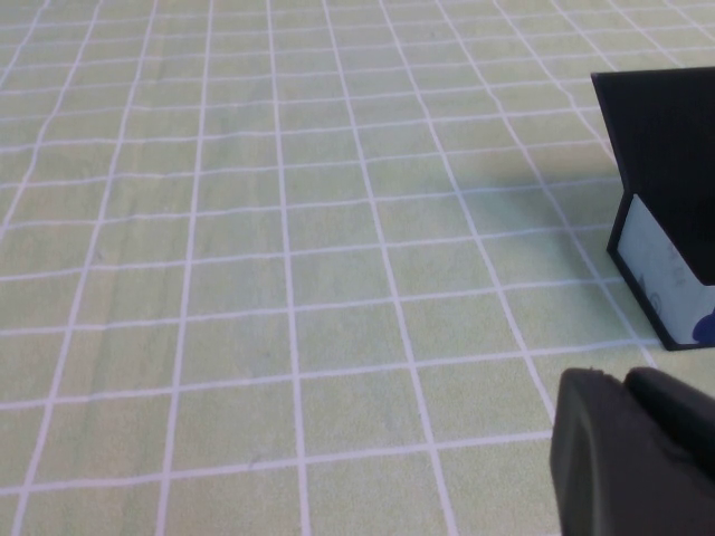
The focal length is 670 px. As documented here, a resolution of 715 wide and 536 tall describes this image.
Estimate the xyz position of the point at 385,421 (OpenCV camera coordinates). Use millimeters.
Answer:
(12, 55, 257)

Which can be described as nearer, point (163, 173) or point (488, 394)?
point (488, 394)

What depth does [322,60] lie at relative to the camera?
0.49 metres

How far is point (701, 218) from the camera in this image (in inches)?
11.29

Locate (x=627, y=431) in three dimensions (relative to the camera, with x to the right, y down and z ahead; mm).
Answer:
(36, 20, 89)

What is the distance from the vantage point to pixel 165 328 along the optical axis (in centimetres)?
29.5

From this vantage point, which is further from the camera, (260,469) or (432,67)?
(432,67)

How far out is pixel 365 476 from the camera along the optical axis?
0.788 feet

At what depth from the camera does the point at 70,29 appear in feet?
1.76

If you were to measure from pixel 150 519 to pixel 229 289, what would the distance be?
113 mm

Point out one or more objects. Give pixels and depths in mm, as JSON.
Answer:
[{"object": "case", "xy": [669, 180], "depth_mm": 292}]

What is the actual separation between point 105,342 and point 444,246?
0.532ft

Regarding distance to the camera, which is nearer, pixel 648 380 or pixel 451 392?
pixel 648 380

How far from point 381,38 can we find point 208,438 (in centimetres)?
36.9

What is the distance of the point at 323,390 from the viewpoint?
0.27 m

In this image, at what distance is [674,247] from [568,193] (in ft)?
0.31

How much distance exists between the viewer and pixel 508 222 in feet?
1.13

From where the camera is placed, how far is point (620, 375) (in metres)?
0.27
